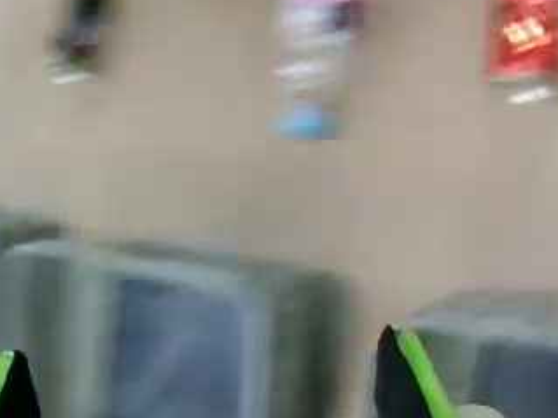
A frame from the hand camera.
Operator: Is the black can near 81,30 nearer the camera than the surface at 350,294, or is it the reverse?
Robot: The surface at 350,294
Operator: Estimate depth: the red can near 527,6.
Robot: About 377 millimetres
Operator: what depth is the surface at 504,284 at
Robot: About 410 millimetres
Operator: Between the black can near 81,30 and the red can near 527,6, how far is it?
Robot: About 488 millimetres
